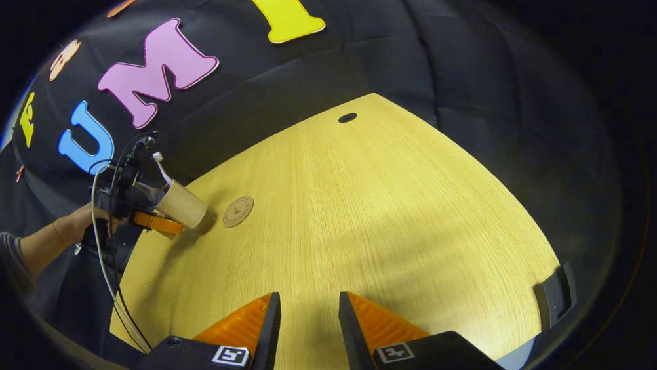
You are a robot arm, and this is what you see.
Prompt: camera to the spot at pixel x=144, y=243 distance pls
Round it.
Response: around 22 in

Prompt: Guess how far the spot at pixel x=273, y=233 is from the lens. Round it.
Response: around 13 in

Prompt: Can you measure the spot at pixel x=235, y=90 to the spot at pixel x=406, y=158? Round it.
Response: around 21 in

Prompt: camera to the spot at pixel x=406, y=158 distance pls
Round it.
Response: around 13 in

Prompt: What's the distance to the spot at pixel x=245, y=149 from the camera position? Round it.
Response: around 28 in

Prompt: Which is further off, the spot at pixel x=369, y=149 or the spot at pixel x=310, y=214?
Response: the spot at pixel x=369, y=149

